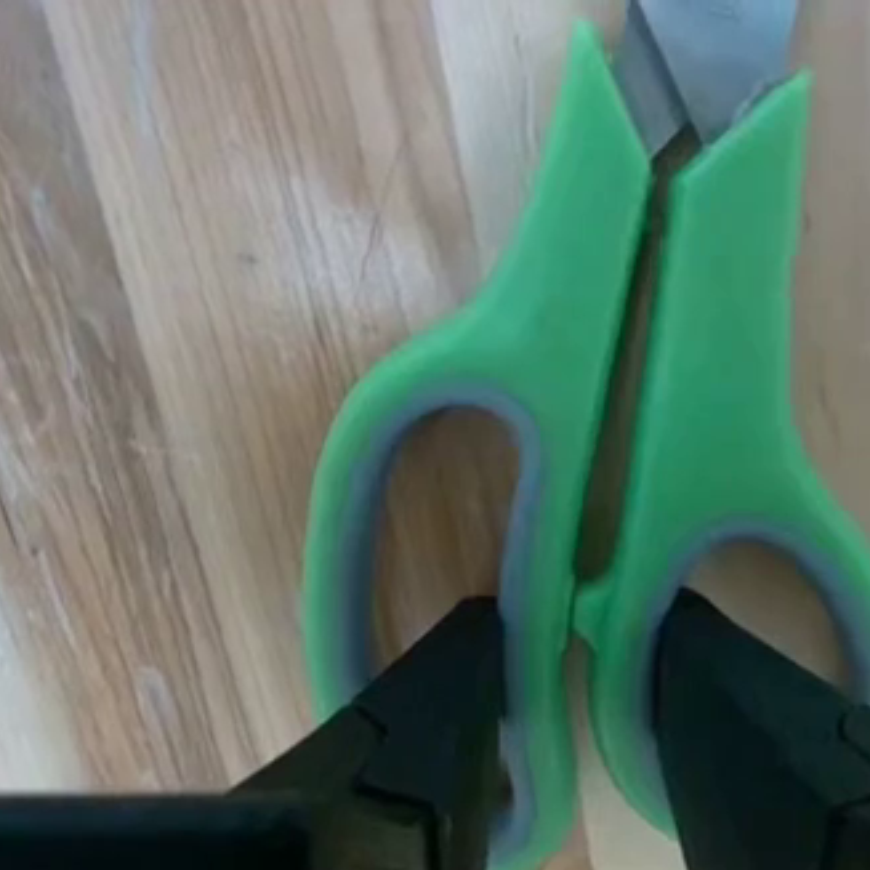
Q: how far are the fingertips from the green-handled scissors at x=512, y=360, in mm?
37
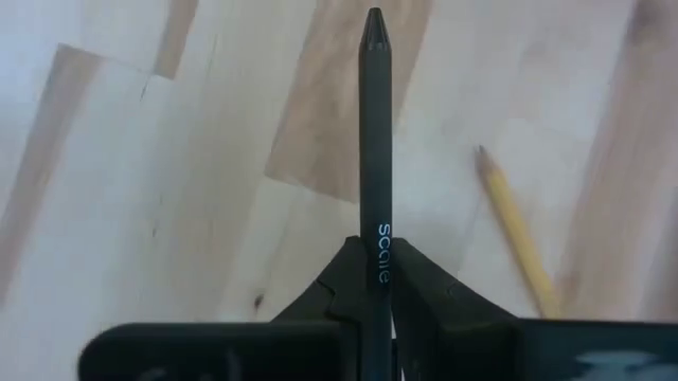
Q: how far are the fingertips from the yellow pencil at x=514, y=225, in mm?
75
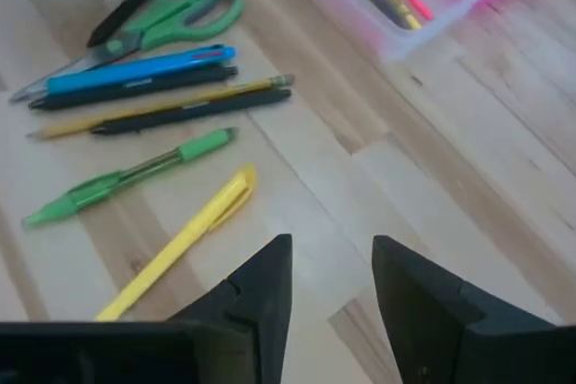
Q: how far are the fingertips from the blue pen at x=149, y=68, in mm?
223
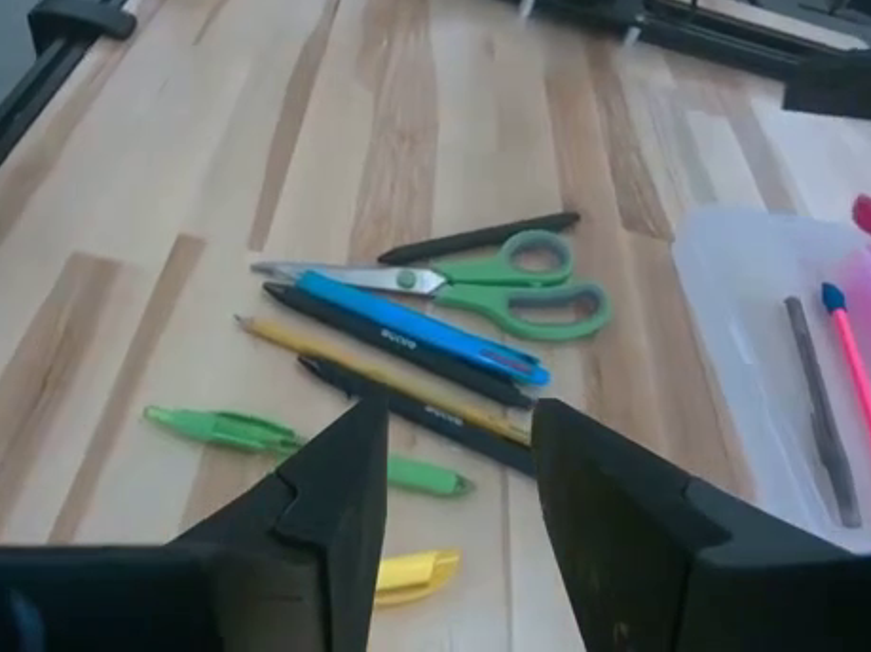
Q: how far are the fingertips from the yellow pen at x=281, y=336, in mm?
195
